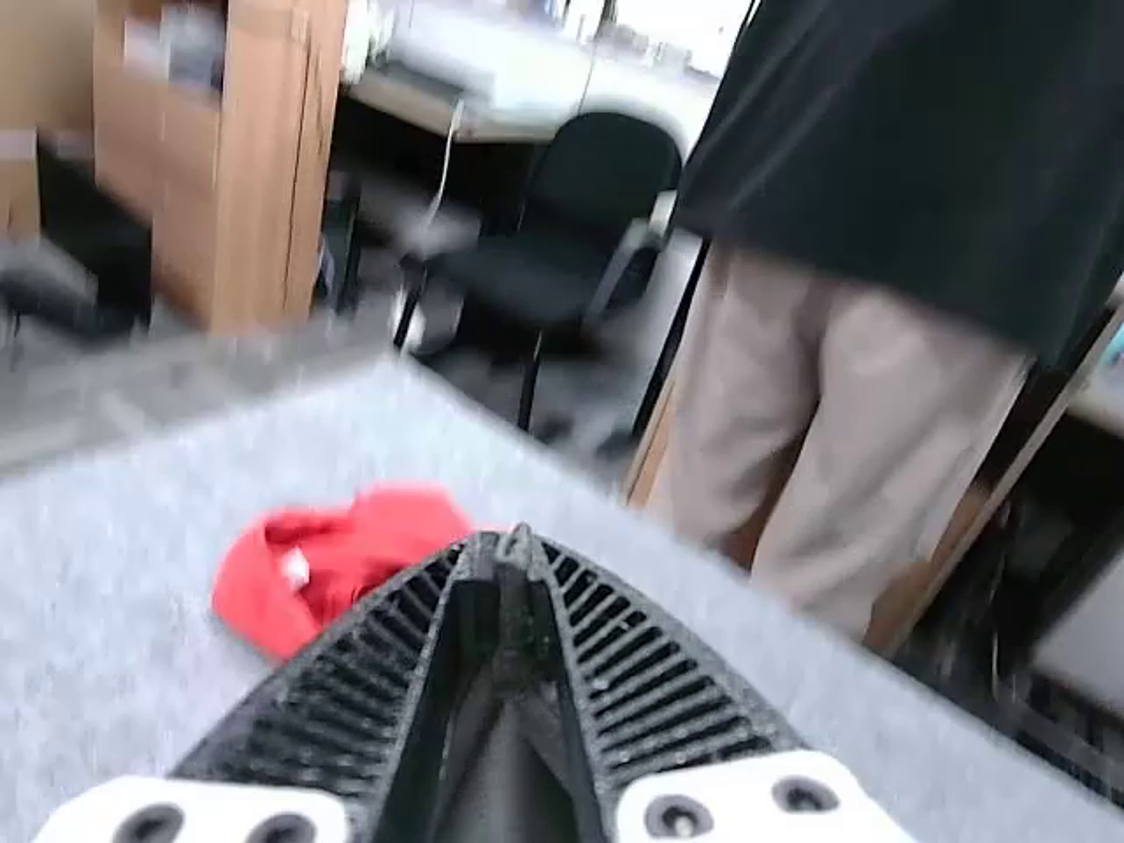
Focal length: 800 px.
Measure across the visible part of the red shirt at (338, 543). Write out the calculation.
True span ≈ 18.1 cm
Edge pixels: (223, 621), (424, 485)
Apparent span = √((424 - 223)² + (621 - 485)²) = 243 px
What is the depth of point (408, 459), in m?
0.673
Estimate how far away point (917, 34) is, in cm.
57.5
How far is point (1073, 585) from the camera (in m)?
1.492
